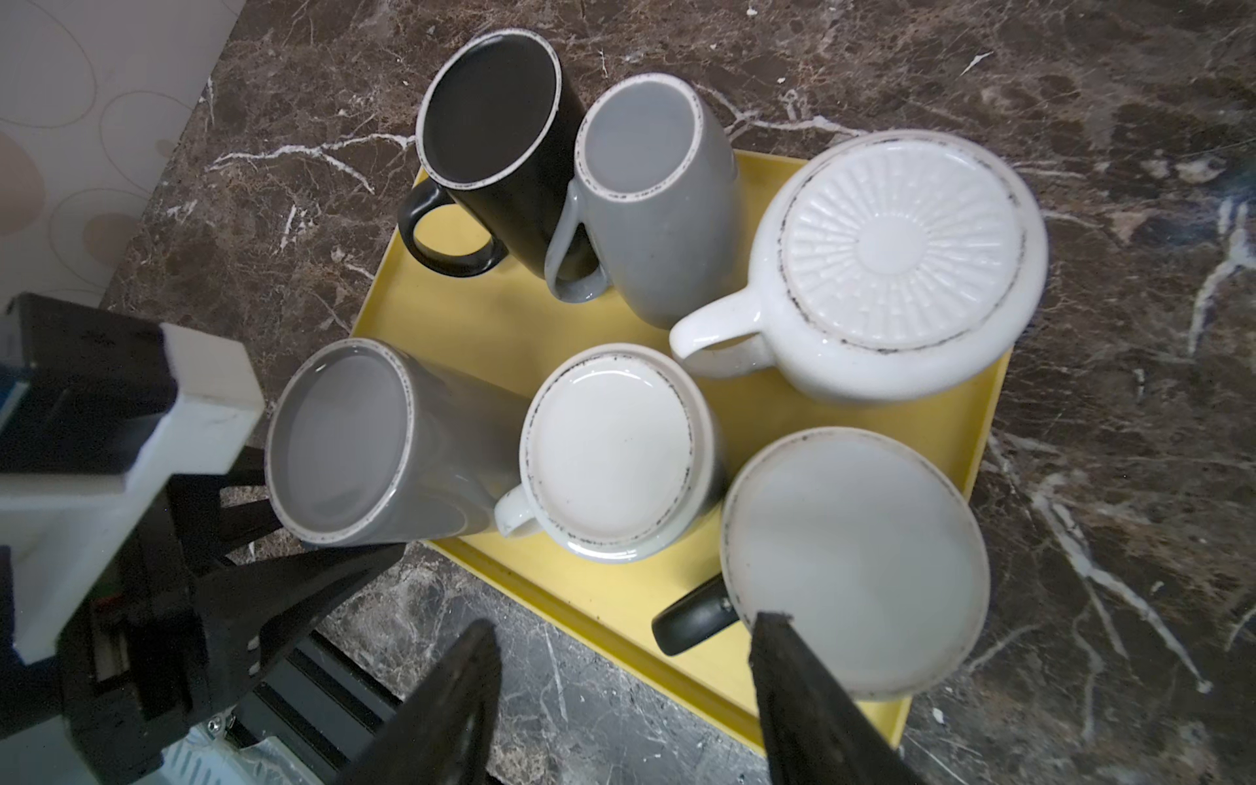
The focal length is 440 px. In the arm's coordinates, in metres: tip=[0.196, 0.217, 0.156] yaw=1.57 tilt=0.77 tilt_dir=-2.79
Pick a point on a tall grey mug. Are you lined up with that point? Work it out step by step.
Tall grey mug: pixel (651, 191)
Spot straight below the gripper: (710, 560)
Gap right in the image ≈ -0.001 m
Gap up in the image ≈ 0.132 m
Image right, in the arm's axes = (cos(yaw), sin(yaw)) = (cos(1.57), sin(1.57)) = (0.001, 1.000)
Image up, in the arm's axes = (-sin(yaw), cos(yaw)) = (-1.000, 0.001)
Move = gap right · image right + gap up · image up = -0.001 · (0.001, 1.000) + 0.132 · (-1.000, 0.001) = (-0.132, -0.001) m
New position = tip + move = (0.196, 0.217) + (-0.132, -0.001) = (0.064, 0.216) m
Length of the move = √((-0.132)² + (-0.001)²) = 0.132 m
Lined up (within 0.02 m)? 0.132 ≥ 0.02, so no
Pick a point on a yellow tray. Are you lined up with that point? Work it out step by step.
Yellow tray: pixel (490, 325)
Spot straight below the gripper: (710, 560)
Gap right in the image ≈ -0.140 m
Gap up in the image ≈ 0.138 m
Image right, in the arm's axes = (cos(yaw), sin(yaw)) = (cos(1.57), sin(1.57)) = (0.001, 1.000)
Image up, in the arm's axes = (-sin(yaw), cos(yaw)) = (-1.000, 0.001)
Move = gap right · image right + gap up · image up = -0.140 · (0.001, 1.000) + 0.138 · (-1.000, 0.001) = (-0.138, -0.140) m
New position = tip + move = (0.196, 0.217) + (-0.138, -0.140) = (0.058, 0.077) m
Length of the move = √((-0.138)² + (-0.140)²) = 0.197 m
Lined up (within 0.02 m)? 0.197 ≥ 0.02, so no
